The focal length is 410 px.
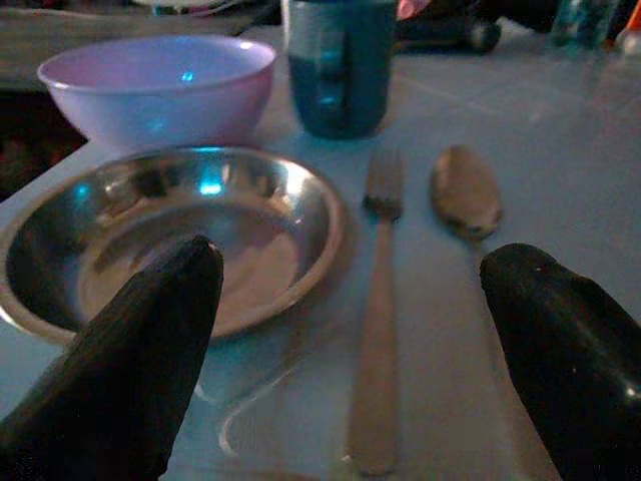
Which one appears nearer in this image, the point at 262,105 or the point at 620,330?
the point at 620,330

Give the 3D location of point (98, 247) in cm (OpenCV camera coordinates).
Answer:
(-10.7, 0.5, 19.3)

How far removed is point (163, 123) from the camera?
0.22 m

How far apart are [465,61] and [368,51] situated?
0.29 meters

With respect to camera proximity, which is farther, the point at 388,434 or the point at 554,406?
the point at 388,434

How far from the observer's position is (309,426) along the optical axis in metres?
0.13

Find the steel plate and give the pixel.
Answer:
(170, 241)

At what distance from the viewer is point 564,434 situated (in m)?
0.07

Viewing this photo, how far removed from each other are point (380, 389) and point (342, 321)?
0.03 meters

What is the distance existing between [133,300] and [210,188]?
163 millimetres

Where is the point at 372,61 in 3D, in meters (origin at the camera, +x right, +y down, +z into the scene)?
(0.033, -0.111, 0.254)

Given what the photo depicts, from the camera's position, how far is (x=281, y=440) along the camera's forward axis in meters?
0.12

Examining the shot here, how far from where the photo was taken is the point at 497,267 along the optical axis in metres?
0.09

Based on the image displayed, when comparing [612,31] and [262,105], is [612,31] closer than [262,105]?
No

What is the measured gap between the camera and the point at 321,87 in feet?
0.80

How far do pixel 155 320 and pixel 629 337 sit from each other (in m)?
0.07

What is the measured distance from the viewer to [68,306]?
163 mm

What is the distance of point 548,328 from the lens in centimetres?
7.0
